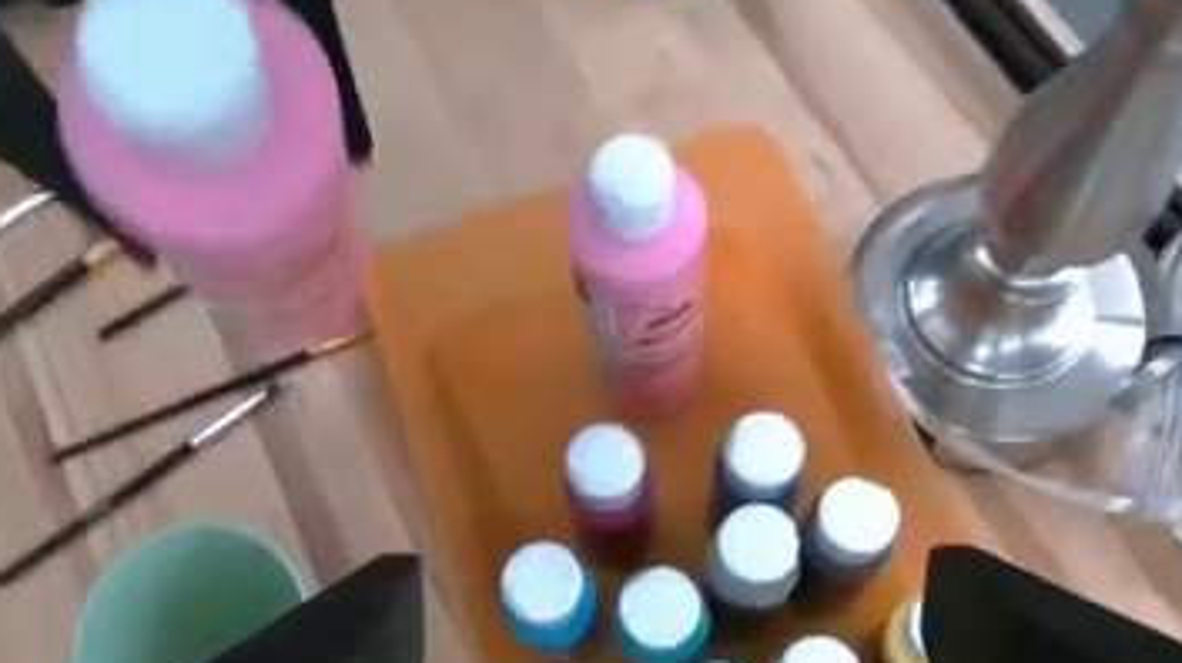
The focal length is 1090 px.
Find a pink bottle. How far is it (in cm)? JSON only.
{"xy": [192, 88], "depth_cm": 17.2}
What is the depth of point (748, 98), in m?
0.552
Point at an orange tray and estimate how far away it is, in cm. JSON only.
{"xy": [483, 346], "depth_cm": 51.0}
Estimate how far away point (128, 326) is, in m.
0.528
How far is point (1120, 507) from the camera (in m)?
0.419
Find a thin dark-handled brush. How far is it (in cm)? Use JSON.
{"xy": [222, 423], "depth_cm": 50.2}
